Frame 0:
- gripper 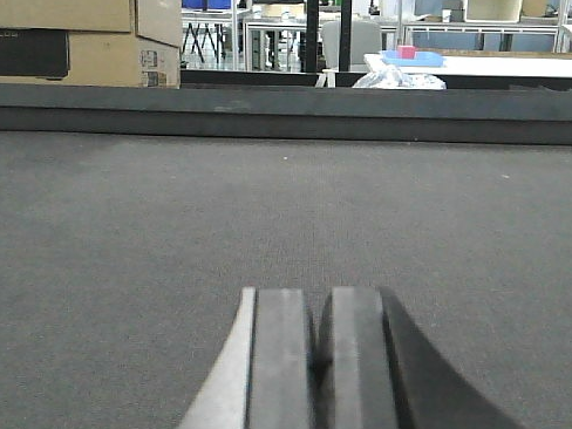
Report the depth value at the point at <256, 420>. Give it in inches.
3.4
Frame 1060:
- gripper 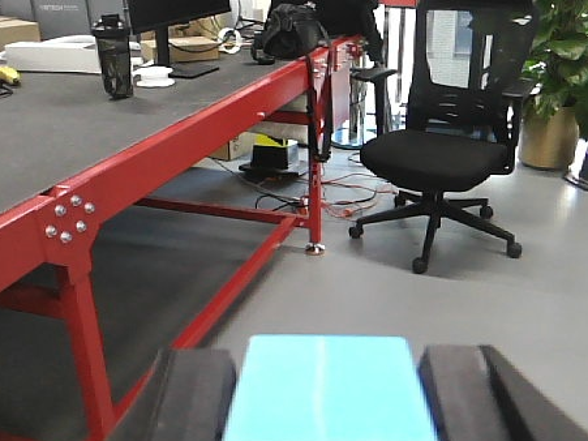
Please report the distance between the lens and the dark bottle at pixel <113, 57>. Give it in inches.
61.6
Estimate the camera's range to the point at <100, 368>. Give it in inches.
48.2
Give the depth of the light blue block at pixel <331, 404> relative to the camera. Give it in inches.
3.6
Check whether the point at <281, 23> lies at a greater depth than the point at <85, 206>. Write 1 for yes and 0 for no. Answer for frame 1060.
1
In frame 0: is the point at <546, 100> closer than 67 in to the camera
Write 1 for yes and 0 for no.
1
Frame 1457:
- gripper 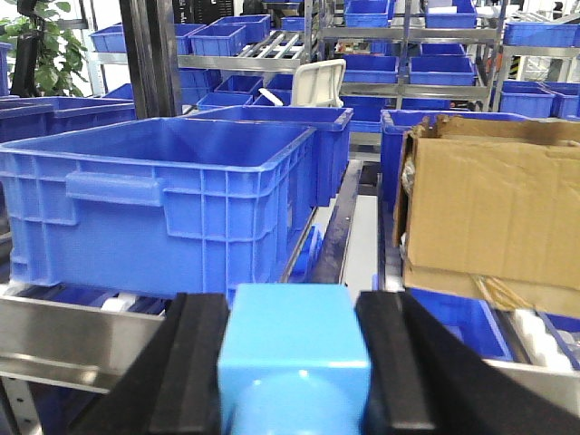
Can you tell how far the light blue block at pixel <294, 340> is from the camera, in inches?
3.8
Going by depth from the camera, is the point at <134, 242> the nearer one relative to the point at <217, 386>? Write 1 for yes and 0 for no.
0
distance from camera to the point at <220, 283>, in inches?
19.3
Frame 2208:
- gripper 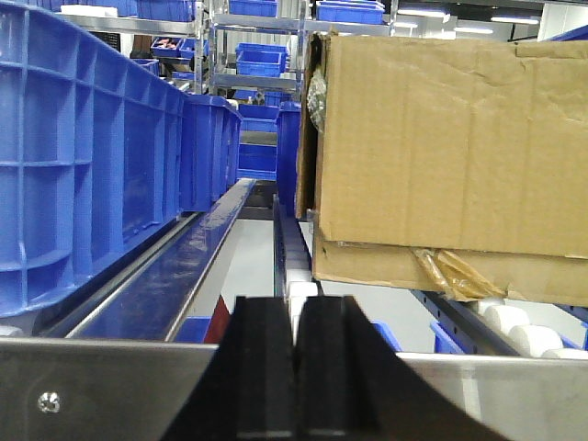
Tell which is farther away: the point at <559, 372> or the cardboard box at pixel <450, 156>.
cardboard box at pixel <450, 156>
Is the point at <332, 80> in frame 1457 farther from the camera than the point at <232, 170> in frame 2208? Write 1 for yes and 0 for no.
1
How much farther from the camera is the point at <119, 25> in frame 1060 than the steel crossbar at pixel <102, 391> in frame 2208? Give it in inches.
53.1
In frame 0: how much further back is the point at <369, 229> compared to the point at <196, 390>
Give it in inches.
9.1
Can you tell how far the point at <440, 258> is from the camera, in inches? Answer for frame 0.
21.2
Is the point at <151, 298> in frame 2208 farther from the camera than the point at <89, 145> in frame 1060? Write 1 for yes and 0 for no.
0
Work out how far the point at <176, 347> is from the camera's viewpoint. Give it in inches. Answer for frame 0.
16.2
